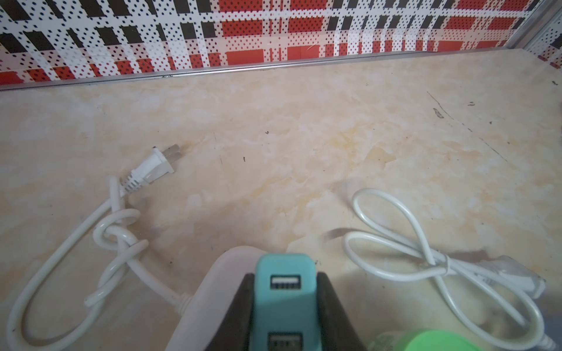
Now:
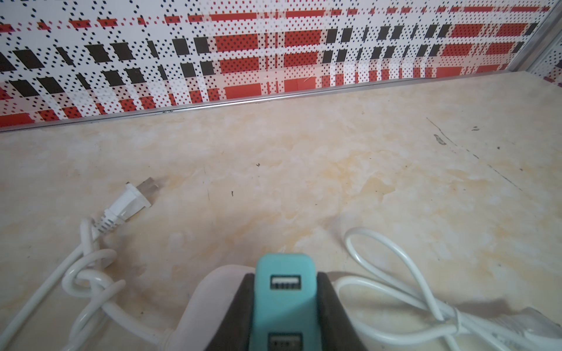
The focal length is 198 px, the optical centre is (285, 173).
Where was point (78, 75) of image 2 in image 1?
[69, 31]
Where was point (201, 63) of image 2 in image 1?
[202, 24]
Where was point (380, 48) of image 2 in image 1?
[386, 17]
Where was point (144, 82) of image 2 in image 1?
[141, 42]
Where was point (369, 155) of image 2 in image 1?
[373, 125]
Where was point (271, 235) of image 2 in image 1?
[283, 196]
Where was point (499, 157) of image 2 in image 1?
[490, 131]
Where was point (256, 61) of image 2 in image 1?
[260, 25]
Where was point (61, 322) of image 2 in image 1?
[97, 270]
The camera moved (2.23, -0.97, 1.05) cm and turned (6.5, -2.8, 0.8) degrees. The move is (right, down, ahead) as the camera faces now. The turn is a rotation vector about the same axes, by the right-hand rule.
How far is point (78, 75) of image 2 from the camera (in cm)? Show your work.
Match in image 1: (69, 31)
Lens distortion: small, but non-square pixels can throw off triangulation
Depth ≈ 29.1 cm
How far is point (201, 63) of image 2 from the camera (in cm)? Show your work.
Match in image 1: (202, 24)
Lens distortion: small, but non-square pixels can throw off triangulation
Depth ≈ 32.9 cm
